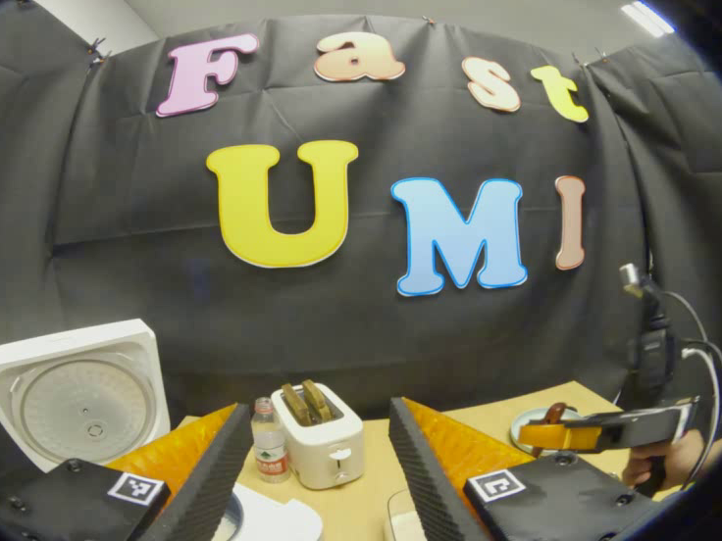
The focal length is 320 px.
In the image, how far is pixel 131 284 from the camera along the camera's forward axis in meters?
0.618

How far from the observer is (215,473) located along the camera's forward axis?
0.256 ft

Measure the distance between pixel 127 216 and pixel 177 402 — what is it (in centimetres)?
59.1

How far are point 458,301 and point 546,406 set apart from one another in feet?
1.545

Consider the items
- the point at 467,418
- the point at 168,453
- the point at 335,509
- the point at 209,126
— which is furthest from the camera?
the point at 467,418

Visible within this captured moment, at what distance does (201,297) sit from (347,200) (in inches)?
17.20

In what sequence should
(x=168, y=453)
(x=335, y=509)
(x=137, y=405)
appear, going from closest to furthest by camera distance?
(x=168, y=453) < (x=137, y=405) < (x=335, y=509)

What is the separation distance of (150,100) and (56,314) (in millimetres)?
727

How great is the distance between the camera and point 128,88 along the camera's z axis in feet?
1.900

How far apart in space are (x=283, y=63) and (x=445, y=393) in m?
1.143

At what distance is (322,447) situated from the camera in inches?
17.83

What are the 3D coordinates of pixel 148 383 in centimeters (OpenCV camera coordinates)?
(-28.2, 17.7, 32.5)

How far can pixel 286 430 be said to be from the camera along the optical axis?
1.607 ft

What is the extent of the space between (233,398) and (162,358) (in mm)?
225

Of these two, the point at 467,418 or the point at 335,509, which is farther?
the point at 467,418

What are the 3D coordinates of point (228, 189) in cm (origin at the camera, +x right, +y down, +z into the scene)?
(-30.1, -21.5, 65.1)

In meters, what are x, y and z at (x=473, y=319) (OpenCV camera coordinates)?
(0.299, 0.142, 0.779)

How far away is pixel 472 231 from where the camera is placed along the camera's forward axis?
0.756 meters

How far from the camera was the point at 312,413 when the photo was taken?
54.7cm

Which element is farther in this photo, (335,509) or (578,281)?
(578,281)

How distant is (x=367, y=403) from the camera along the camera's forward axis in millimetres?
780

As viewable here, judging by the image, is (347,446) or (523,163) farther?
(523,163)

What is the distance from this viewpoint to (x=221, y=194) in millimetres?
648
